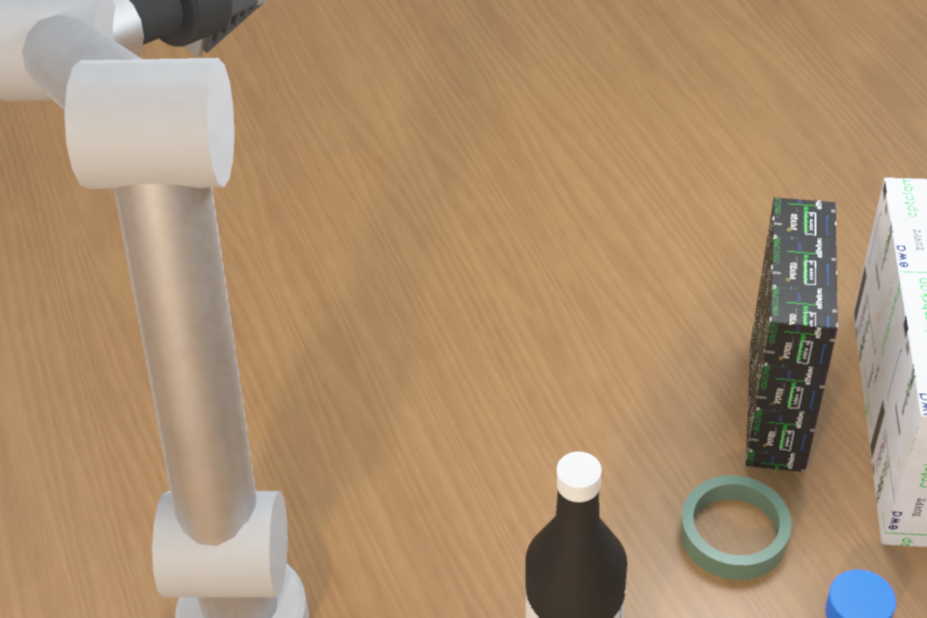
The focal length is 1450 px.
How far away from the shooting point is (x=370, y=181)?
1646 millimetres

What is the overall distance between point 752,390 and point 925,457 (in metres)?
0.198

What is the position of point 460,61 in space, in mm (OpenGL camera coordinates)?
(-4, 306, -1789)

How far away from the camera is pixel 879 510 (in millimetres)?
1307

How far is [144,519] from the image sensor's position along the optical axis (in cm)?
134.2

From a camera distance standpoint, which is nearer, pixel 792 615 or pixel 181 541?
pixel 181 541

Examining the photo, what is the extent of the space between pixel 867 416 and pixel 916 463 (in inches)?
7.16

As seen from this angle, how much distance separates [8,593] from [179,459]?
0.319 metres

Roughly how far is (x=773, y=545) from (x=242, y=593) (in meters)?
0.463

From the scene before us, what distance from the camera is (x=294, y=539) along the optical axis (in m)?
1.320

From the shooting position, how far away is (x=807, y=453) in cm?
132.5

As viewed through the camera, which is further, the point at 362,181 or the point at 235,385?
the point at 362,181

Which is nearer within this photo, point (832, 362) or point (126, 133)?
point (126, 133)

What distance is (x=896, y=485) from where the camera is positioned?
48.71 inches

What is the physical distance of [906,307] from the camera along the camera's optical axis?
4.049 ft

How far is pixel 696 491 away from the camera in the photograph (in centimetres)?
130.8

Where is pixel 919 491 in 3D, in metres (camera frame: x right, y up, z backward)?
(0.388, -0.155, -1.229)
